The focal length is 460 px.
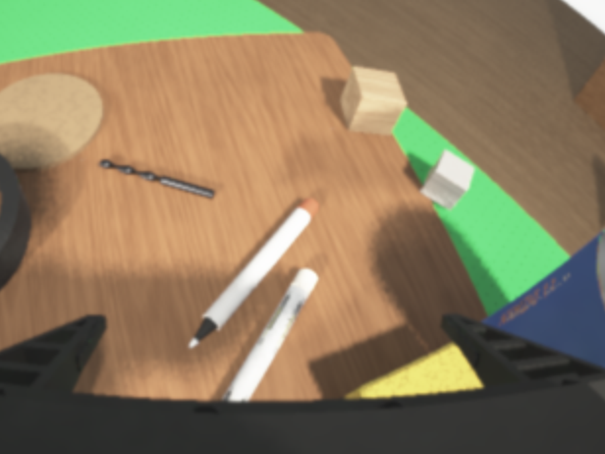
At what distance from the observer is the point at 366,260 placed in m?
0.252

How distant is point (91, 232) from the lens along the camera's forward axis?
219 mm

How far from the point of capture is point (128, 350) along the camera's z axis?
0.634 feet

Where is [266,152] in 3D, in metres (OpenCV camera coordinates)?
(-0.022, -0.046, 0.276)

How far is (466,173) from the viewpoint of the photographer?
0.907 ft

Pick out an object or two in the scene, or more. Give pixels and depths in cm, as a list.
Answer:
- cube (372, 101): 28.2 cm
- coaster (42, 120): 24.5 cm
- pen (272, 339): 20.4 cm
- block (448, 179): 27.0 cm

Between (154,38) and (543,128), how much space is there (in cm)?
215.8

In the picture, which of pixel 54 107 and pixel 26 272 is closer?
pixel 26 272

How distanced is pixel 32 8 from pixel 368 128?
0.302 metres

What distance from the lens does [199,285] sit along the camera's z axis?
219 mm

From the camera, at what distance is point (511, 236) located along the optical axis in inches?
11.60

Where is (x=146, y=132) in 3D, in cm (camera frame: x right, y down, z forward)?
(-9.5, -5.8, 26.3)

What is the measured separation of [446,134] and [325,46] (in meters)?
1.531

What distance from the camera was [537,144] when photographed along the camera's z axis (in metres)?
1.915

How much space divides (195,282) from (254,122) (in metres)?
0.118

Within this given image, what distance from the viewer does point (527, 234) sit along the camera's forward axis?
0.984 feet
